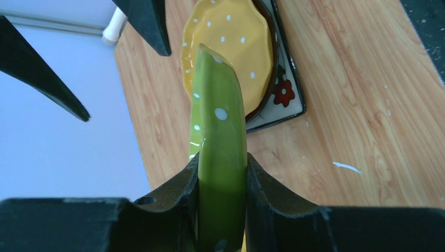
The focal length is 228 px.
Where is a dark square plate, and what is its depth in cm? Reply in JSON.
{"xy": [286, 102], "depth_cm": 30.2}
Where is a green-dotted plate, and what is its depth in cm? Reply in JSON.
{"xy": [221, 136], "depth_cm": 10.7}
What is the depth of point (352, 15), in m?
0.247
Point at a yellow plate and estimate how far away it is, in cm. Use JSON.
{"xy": [230, 47], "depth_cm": 33.1}
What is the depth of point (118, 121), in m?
0.720
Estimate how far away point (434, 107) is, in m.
0.209
